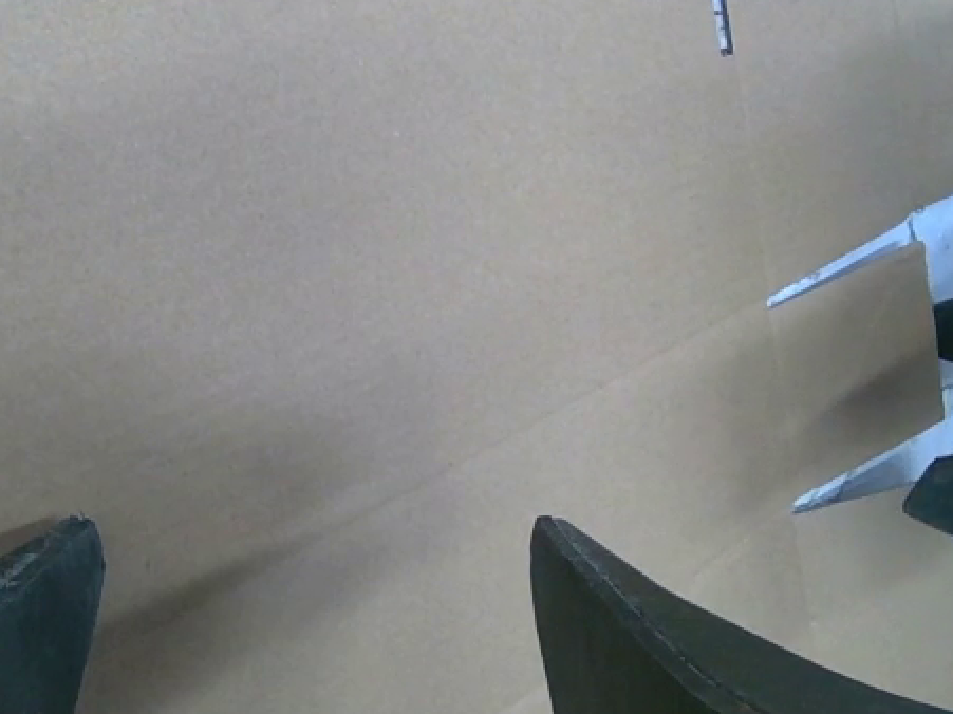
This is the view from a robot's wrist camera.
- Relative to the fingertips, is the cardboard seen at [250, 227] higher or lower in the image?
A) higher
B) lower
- A
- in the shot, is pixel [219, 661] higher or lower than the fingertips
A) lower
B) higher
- A
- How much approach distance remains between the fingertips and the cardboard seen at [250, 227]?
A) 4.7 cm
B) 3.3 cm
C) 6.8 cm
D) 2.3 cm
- A
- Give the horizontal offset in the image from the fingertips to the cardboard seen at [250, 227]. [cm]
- 1.1 cm left
